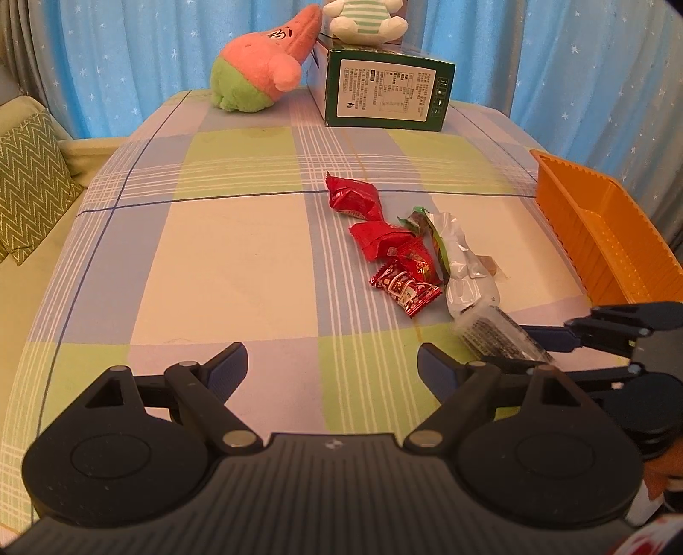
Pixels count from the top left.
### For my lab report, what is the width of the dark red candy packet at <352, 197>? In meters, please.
About 0.034 meters.

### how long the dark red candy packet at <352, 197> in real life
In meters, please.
About 0.052 meters, I think.

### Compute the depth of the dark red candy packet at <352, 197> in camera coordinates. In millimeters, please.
Estimated at 296 millimeters.

